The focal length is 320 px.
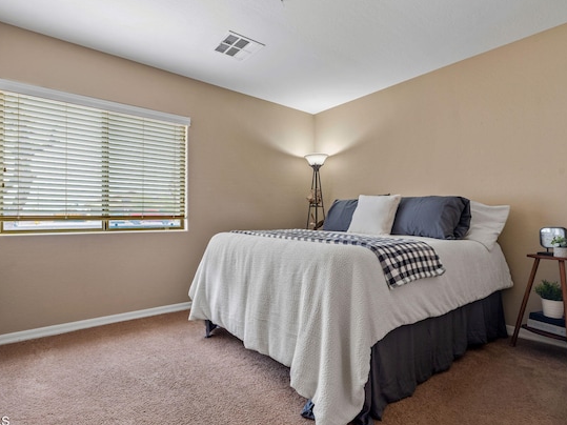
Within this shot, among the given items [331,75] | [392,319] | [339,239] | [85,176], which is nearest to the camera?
[392,319]

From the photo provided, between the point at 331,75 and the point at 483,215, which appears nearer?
the point at 483,215

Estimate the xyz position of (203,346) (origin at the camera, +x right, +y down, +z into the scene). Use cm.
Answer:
(-60, 100, 231)

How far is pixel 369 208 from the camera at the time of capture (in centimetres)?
295

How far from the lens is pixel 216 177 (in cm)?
349

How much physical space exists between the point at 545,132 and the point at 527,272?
1.11 metres

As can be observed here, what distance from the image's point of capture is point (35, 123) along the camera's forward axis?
246 cm

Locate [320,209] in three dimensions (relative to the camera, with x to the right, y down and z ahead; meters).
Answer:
(0.50, -0.03, 4.40)

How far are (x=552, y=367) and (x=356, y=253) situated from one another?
5.43 feet

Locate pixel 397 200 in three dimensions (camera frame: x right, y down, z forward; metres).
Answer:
(1.02, -0.11, 2.90)

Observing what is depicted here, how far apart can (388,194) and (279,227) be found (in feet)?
4.59

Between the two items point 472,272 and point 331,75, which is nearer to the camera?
point 472,272

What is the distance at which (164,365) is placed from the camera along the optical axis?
6.58 ft

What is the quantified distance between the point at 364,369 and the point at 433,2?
2.33 metres

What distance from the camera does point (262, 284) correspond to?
74.0 inches

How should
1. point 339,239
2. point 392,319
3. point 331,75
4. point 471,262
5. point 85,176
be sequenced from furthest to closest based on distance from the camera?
1. point 331,75
2. point 85,176
3. point 471,262
4. point 339,239
5. point 392,319

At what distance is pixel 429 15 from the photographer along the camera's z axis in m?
2.32

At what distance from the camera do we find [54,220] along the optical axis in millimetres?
2533

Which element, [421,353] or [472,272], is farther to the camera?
[472,272]

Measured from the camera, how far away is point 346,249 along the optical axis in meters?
1.56

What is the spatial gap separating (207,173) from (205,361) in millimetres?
1986

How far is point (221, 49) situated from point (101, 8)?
0.93m

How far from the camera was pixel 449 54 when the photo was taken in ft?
9.40
